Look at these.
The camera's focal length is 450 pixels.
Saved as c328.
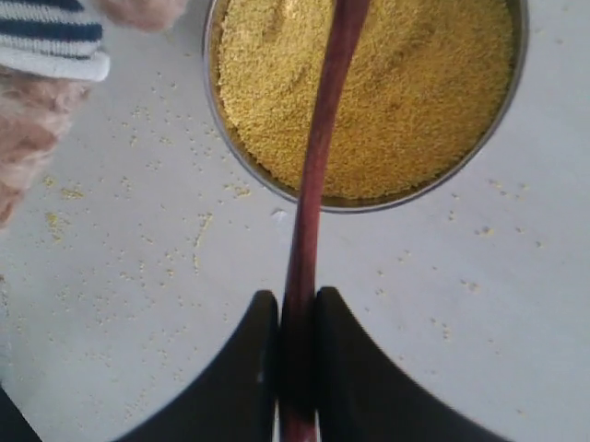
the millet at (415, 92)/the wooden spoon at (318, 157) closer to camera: The wooden spoon.
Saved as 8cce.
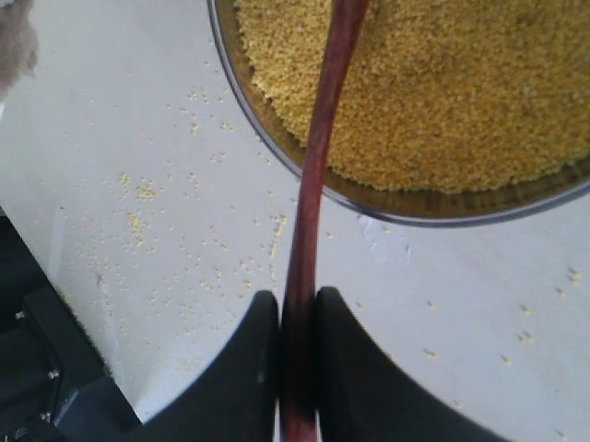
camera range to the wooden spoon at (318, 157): 11 cm.
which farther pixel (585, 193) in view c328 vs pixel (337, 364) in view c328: Pixel (585, 193) in view c328.
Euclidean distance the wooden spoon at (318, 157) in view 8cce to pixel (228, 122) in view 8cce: 15 cm.
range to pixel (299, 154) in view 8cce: 14 cm.
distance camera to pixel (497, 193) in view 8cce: 12 cm.
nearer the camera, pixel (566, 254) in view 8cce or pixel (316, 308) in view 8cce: Pixel (316, 308) in view 8cce.
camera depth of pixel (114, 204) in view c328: 33 cm.
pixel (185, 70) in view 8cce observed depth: 26 cm.
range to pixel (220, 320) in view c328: 30 cm.
